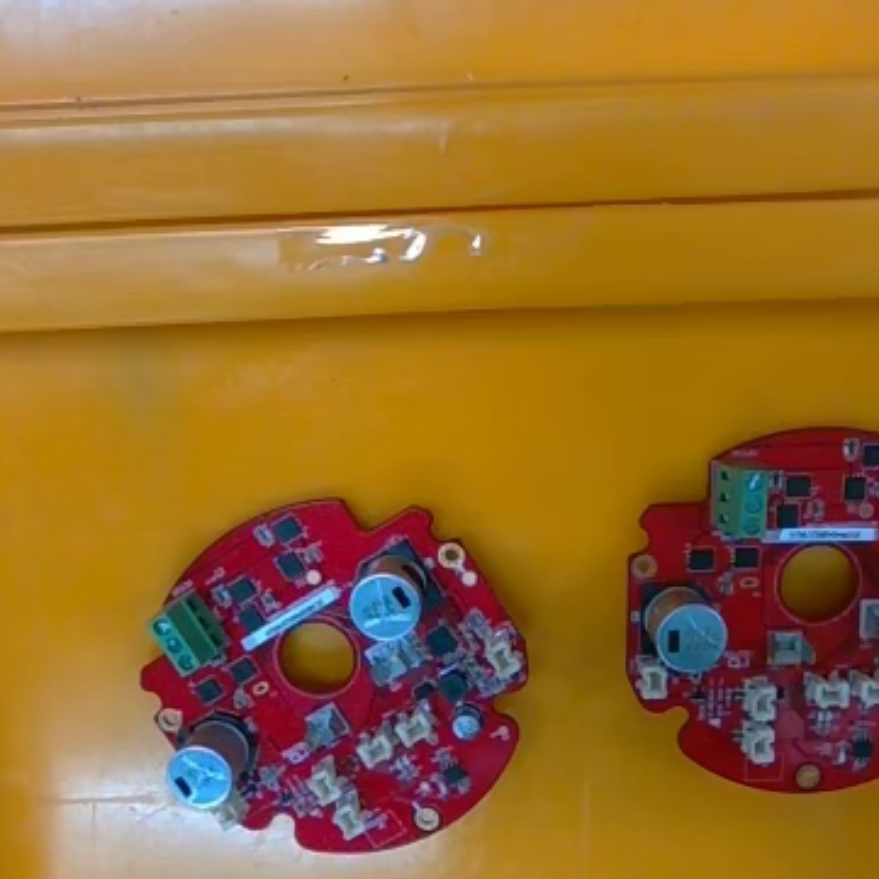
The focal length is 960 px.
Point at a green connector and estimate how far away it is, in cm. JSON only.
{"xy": [188, 636], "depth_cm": 22.4}
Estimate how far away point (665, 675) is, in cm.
22.4
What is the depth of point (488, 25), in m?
0.195
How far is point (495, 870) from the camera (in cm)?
26.4
